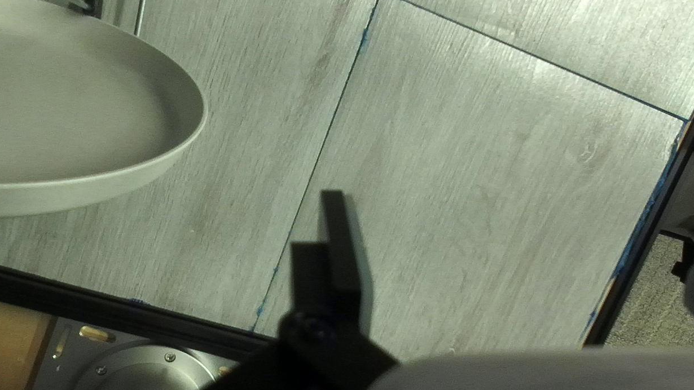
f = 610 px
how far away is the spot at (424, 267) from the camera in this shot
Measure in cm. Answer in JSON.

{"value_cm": 54.1}

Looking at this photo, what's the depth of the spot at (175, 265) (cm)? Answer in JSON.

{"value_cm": 48.1}

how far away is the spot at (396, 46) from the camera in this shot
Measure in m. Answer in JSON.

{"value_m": 0.489}

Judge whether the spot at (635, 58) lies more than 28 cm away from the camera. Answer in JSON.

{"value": true}

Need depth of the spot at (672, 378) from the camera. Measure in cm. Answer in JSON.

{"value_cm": 8.1}

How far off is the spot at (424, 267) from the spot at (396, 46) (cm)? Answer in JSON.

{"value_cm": 19.0}

